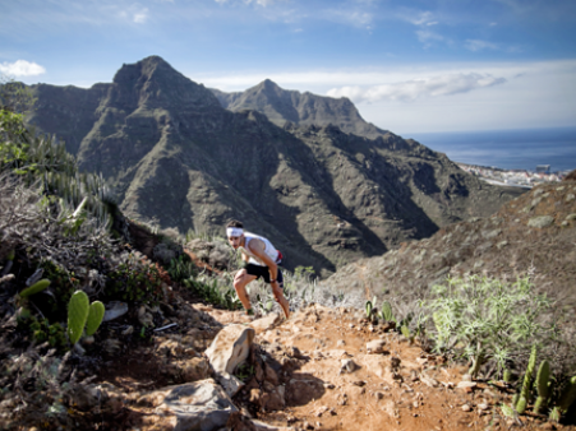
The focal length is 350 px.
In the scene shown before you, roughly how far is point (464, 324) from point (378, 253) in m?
62.3

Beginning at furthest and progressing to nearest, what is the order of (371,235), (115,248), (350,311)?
(371,235) → (350,311) → (115,248)

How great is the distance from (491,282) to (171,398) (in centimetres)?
397

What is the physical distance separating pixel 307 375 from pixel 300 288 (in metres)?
4.27

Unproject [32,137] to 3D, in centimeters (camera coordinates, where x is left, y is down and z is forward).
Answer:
(802, -246, 1057)

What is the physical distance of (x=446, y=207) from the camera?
3249 inches

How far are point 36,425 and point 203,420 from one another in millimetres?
1153

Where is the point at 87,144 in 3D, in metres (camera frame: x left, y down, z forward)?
(44.31, -15.57, 75.16)

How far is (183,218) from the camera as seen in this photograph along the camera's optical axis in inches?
2221

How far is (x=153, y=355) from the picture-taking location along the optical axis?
3663 mm

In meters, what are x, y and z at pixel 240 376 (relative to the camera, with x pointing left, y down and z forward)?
(0.54, 1.83, 3.87)

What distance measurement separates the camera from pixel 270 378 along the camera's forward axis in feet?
13.4

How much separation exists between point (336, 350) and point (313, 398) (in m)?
1.39

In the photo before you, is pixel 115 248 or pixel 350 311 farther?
pixel 350 311

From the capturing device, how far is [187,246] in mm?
11920

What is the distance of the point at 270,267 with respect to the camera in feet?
15.9

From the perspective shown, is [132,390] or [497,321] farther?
[497,321]

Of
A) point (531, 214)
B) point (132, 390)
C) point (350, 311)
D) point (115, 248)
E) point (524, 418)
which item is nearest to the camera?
point (132, 390)

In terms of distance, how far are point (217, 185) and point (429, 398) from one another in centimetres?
6311

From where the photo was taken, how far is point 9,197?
4.32 meters

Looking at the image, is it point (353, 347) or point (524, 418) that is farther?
point (353, 347)

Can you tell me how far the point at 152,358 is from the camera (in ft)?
11.8

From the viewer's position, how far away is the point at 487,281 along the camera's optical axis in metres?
4.54
